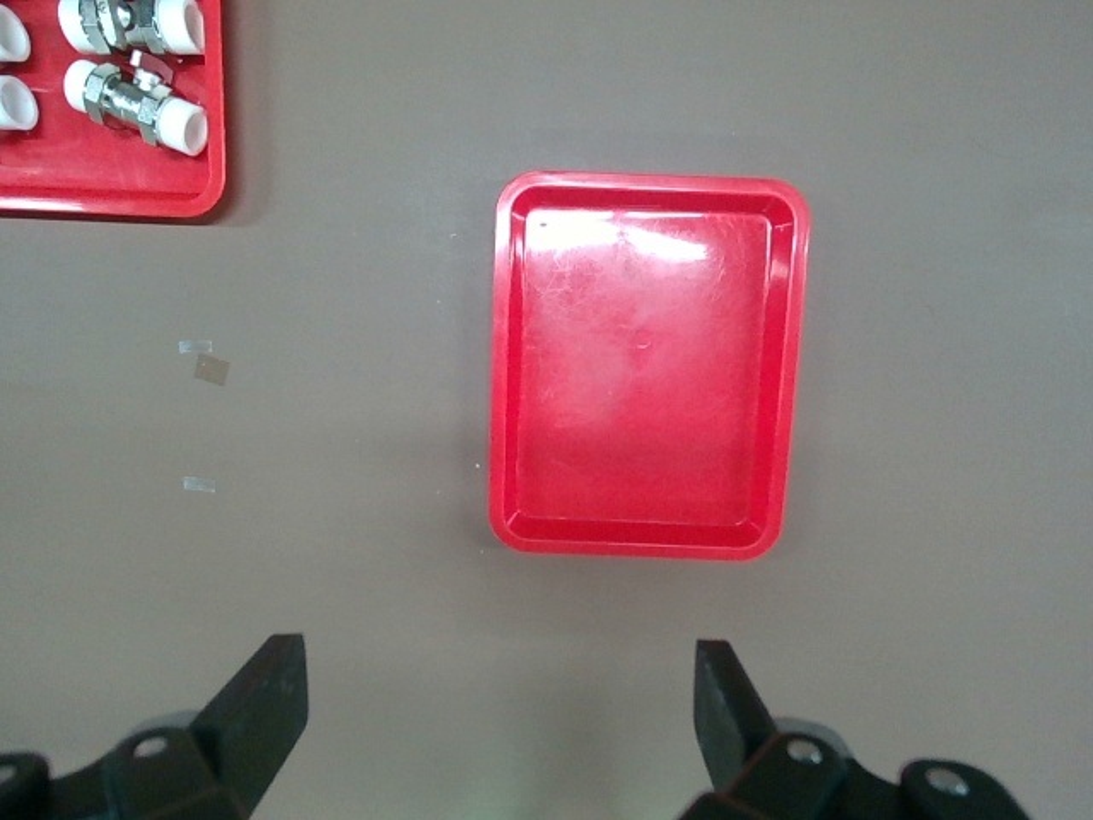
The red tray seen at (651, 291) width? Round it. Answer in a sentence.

The span of the red tray seen at (651, 291) from edge to edge is 10 inches.

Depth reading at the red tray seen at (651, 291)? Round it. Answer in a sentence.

The red tray seen at (651, 291) is at a depth of 23 inches.

